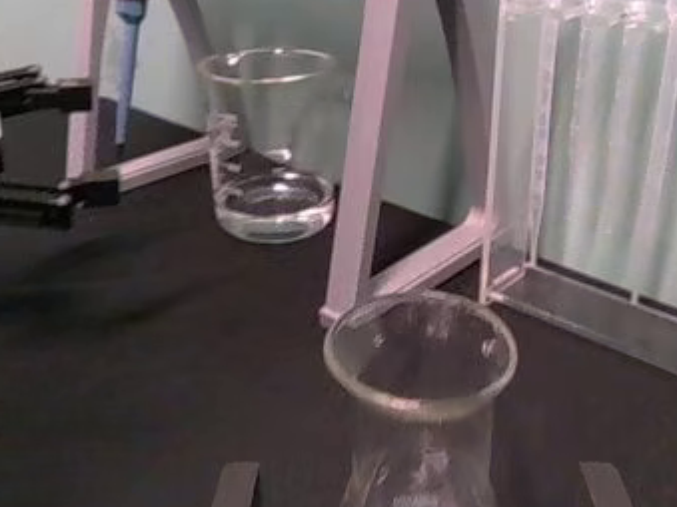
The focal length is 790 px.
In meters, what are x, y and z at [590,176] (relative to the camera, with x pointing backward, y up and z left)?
(-0.467, 0.047, -0.152)

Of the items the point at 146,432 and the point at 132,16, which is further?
the point at 132,16

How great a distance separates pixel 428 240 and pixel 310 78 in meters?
0.140

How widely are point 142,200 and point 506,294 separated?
11.78 inches

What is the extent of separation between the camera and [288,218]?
1.778ft

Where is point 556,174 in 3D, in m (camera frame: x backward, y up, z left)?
(-0.481, 0.049, -0.135)

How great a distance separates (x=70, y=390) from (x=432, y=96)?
0.980ft

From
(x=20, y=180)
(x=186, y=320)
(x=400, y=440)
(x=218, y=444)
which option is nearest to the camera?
(x=400, y=440)

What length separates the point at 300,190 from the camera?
21.36 inches

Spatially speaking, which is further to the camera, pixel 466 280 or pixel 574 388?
pixel 466 280

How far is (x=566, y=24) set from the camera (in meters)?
0.420

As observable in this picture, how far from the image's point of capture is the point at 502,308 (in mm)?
461

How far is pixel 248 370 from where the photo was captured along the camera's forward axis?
1.382 ft

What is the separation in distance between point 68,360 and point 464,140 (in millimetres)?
269

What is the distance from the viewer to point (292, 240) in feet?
1.801

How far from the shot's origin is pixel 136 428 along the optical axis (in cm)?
38.6

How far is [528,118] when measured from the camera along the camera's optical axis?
1.446 feet

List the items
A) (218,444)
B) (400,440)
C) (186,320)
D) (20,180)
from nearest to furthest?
(400,440) < (218,444) < (186,320) < (20,180)

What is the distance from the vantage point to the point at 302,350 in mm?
435

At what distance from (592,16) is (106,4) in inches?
13.54

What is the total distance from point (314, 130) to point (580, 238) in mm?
187

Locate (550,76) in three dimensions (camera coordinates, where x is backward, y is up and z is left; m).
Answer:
(-0.417, 0.095, -0.114)
